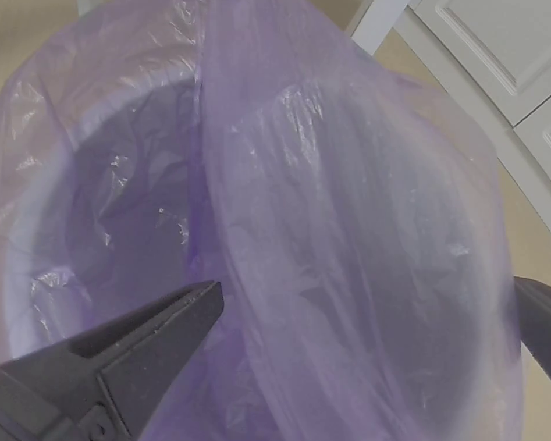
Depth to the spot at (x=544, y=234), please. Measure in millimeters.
527

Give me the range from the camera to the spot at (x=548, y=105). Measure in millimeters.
417

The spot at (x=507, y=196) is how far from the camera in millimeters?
542

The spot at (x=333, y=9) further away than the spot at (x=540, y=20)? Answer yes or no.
yes

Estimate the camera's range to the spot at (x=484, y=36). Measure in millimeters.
468

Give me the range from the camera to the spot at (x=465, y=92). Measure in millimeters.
585

